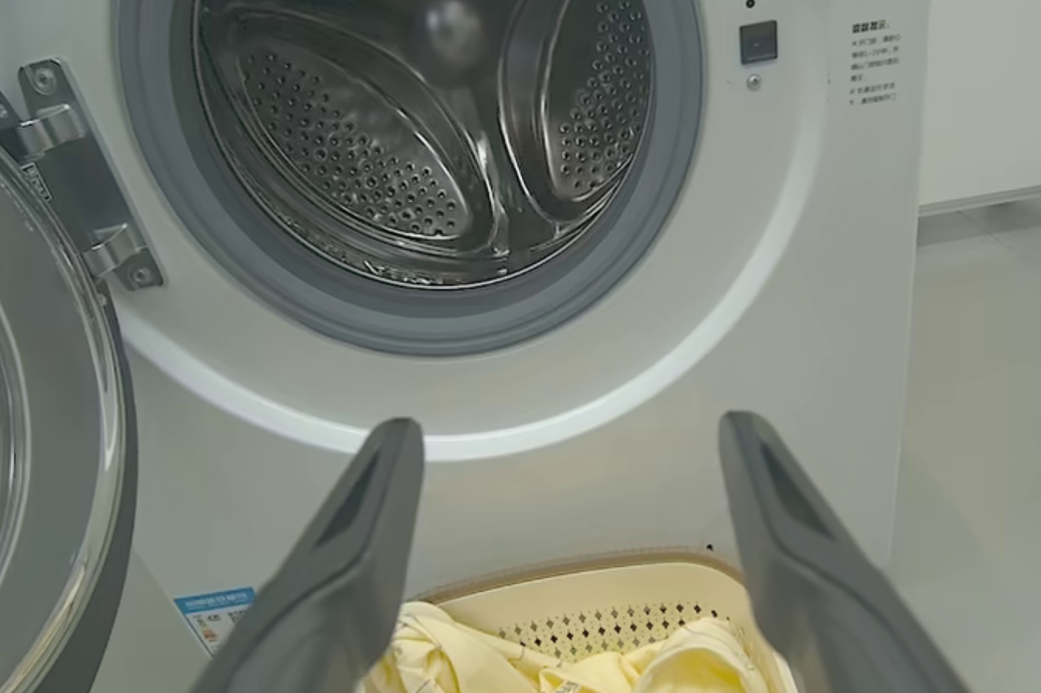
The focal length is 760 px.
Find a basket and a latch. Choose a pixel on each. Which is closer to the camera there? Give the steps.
Basket: pixel (594, 606), depth ≈ 56.8 cm
Latch: pixel (55, 148), depth ≈ 42.1 cm
Compare the depths: 42.1 < 56.8
Closer: latch
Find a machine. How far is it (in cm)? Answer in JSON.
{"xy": [442, 27], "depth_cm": 74.1}
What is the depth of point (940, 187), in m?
1.160
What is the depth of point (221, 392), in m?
0.525
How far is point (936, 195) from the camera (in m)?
1.168
